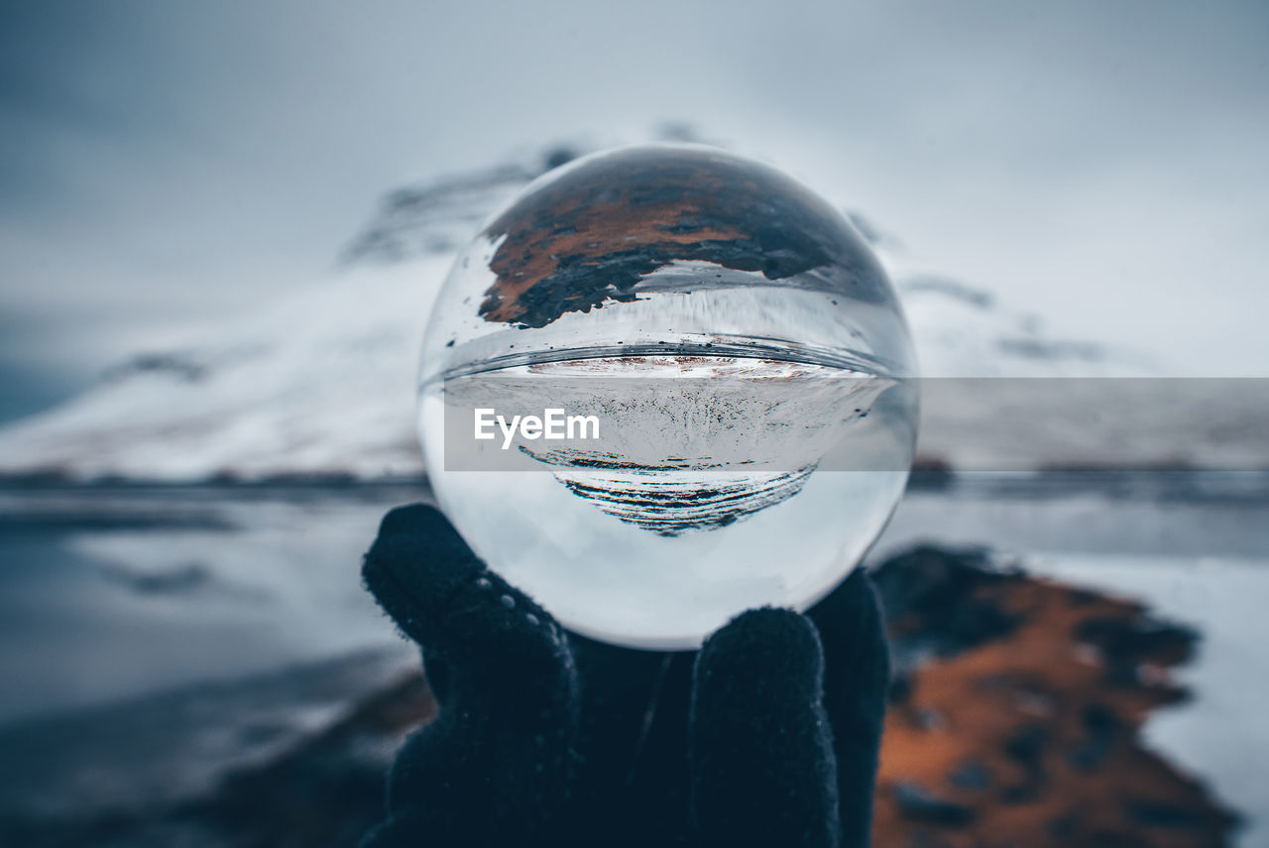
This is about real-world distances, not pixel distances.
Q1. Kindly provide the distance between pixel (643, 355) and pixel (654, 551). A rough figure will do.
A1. 3 cm.

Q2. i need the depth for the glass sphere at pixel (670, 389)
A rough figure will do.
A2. 11 cm.

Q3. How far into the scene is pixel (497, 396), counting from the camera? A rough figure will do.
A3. 11 cm.

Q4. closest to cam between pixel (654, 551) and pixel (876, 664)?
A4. Pixel (654, 551).

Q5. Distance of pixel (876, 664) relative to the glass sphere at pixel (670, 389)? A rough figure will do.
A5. 9 cm.

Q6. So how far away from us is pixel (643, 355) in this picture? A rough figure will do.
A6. 11 cm.

